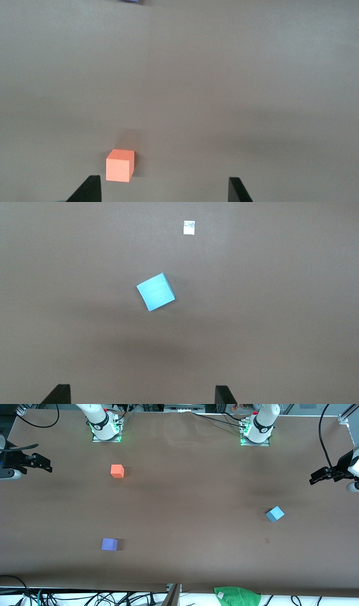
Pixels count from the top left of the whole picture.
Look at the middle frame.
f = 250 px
How much jaw opening does the blue block seen at x=156, y=291 require?
about 0.062m
